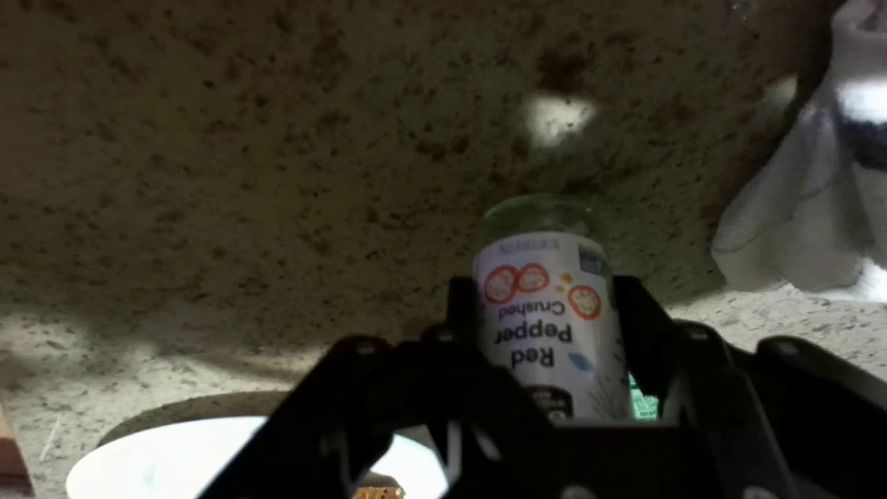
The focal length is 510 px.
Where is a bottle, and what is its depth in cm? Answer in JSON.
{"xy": [549, 337], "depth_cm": 13.3}
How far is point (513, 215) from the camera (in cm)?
15.9
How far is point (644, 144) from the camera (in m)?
0.170
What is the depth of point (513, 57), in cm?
14.3
